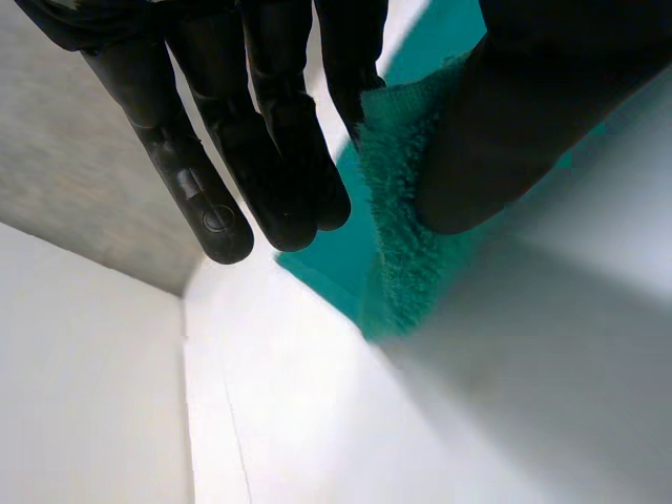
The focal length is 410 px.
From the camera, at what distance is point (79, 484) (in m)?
0.333

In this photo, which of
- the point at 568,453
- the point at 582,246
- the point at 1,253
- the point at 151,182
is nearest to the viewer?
the point at 568,453

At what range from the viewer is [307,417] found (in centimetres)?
28.6

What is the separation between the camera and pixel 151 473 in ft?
1.228

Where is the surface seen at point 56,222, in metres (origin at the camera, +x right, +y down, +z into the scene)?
(-0.428, -0.051, 0.623)

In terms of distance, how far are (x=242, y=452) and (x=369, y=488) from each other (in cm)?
14.9

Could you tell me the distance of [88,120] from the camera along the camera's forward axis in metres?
0.589

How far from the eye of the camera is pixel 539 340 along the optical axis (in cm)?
19.0

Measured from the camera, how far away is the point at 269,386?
0.346 meters

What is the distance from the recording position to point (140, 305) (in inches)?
24.49

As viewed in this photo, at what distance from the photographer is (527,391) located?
182 millimetres

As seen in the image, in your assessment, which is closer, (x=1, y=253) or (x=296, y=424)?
(x=296, y=424)

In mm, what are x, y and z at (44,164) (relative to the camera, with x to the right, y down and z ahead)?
(-422, -132, 589)

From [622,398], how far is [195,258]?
670 mm

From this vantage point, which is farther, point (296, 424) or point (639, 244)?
point (296, 424)

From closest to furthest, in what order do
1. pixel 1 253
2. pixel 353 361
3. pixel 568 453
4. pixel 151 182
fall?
pixel 568 453 → pixel 353 361 → pixel 1 253 → pixel 151 182

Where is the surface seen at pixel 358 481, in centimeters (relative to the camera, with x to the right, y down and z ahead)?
(1.2, 12.6, 22.8)

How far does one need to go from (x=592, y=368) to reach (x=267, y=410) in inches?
9.56

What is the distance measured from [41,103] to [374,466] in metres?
0.634

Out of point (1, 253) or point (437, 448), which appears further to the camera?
point (1, 253)

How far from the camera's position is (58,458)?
1.125 feet

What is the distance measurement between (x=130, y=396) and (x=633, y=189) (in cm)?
48.0

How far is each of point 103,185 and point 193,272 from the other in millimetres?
199
